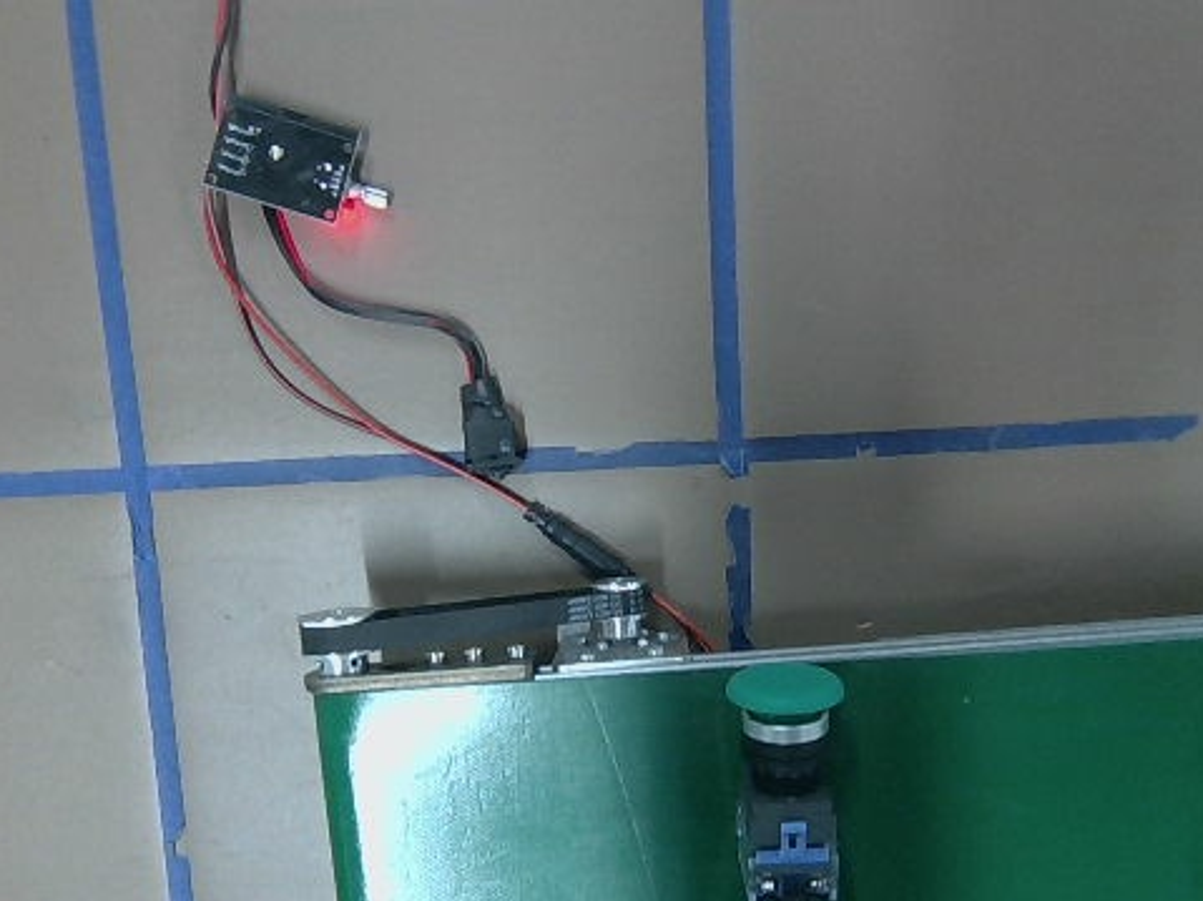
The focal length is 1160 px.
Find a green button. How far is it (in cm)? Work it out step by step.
Pixel: (774, 691)
Edge pixels: (727, 691), (842, 691)
Apparent size = 842 − 727 = 115 px
Actual size ≈ 3.9 cm
Depth = focal length × actual size ÷ apparent size = 1160 × 3.9 ÷ 115 = 39.3 cm
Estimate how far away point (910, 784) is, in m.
0.41
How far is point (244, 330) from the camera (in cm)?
45.8
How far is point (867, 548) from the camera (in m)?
0.47
